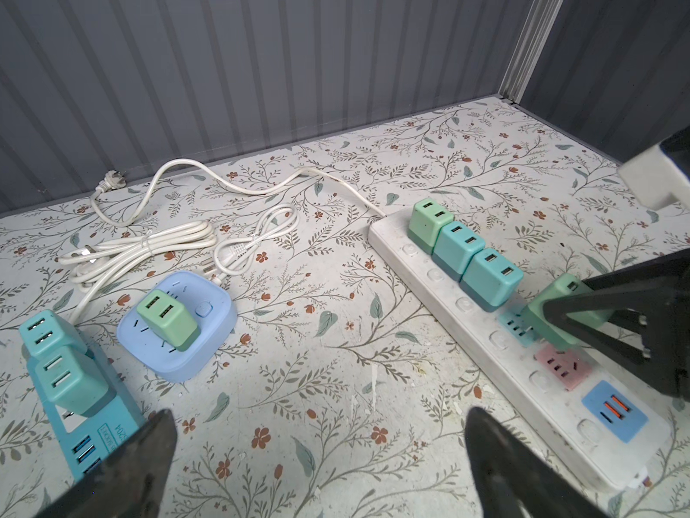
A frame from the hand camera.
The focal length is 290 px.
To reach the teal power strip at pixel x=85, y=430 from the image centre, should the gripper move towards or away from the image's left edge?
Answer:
towards
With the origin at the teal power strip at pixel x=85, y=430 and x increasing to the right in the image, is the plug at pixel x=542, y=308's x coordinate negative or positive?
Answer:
positive
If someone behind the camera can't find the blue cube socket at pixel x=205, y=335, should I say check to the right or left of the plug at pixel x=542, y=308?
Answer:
left
